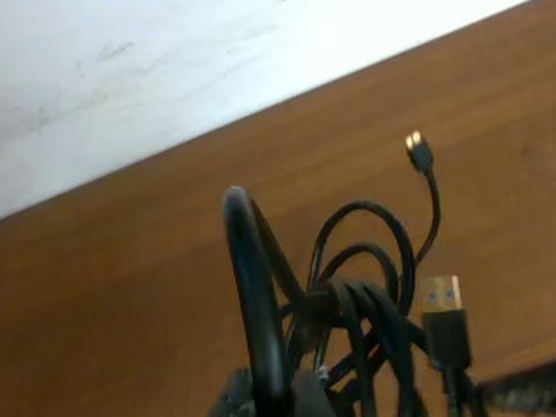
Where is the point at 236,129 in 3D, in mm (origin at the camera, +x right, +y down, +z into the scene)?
(-53, -101, 724)

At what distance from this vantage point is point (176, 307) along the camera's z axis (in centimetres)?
63.2

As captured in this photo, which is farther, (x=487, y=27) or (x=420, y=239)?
(x=487, y=27)

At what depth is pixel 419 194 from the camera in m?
0.613

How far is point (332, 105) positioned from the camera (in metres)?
0.700

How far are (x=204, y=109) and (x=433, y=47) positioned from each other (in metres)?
0.294

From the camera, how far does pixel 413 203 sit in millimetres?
611

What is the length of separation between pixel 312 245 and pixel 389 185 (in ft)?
0.355

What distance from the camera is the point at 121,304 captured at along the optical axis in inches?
25.72

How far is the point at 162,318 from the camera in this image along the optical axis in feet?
2.069

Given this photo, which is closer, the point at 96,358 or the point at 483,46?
the point at 96,358

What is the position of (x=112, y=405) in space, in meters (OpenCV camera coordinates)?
(-0.174, 0.207, 0.600)

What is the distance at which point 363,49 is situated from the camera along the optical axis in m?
0.689

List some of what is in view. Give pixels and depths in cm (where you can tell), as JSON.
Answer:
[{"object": "USB plug", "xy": [448, 302], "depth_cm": 19.6}, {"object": "white wall", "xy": [161, 7], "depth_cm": 56.3}, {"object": "small plug", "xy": [417, 149]}, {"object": "cables", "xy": [373, 342]}]

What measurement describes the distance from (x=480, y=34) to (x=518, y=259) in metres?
0.298

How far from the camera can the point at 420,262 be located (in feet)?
1.900

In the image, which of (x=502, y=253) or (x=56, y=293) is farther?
(x=56, y=293)

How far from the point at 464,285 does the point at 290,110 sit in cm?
30.6
